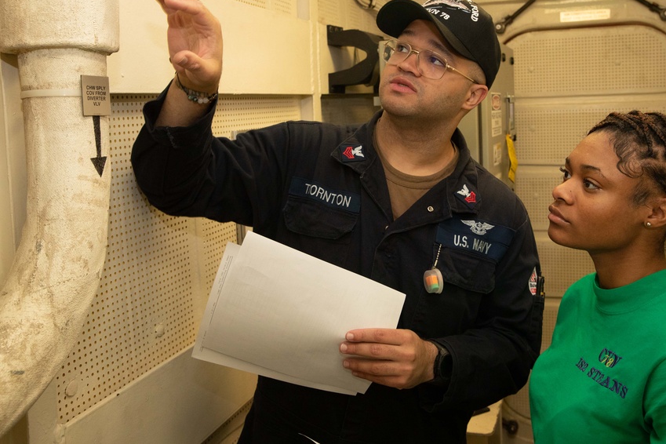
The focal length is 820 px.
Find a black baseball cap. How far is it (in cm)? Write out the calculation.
Pixel: (451, 25)
Edges: (387, 3), (500, 47)
Apparent size = sqrt((500 - 387)^2 + (47 - 3)^2) = 121 px
Real size ≈ 20.4 cm
Depth = focal length * real size / apparent size = 820 * 20.4 / 121 = 138.2 cm
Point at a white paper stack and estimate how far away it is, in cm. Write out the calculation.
Pixel: (290, 314)
Edges: (207, 305), (394, 327)
Apparent size = sqrt((394 - 207)^2 + (327 - 305)^2) = 188 px
Real size ≈ 25.8 cm
Depth = focal length * real size / apparent size = 820 * 25.8 / 188 = 112.5 cm
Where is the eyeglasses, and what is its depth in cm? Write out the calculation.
Pixel: (423, 60)
Edges: (384, 47), (481, 83)
Apparent size = sqrt((481 - 384)^2 + (83 - 47)^2) = 103 px
Real size ≈ 17.2 cm
Depth = focal length * real size / apparent size = 820 * 17.2 / 103 = 136.9 cm
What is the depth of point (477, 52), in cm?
139.2
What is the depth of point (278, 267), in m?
1.10
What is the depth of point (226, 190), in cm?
124.4
